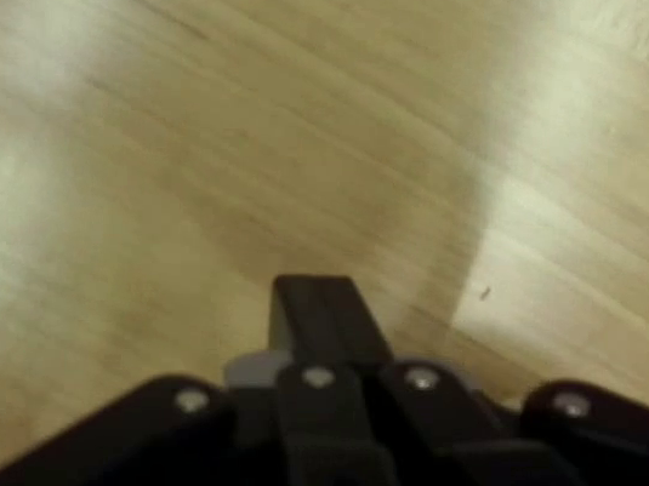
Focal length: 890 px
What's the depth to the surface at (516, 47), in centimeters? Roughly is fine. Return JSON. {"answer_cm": 20}
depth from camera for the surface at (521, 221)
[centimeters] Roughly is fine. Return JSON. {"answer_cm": 21}
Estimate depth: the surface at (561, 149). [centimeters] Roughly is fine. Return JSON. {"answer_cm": 21}
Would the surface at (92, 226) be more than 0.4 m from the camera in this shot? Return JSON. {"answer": false}
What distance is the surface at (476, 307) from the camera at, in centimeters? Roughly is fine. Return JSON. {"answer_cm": 21}
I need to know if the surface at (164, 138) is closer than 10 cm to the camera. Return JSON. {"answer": false}
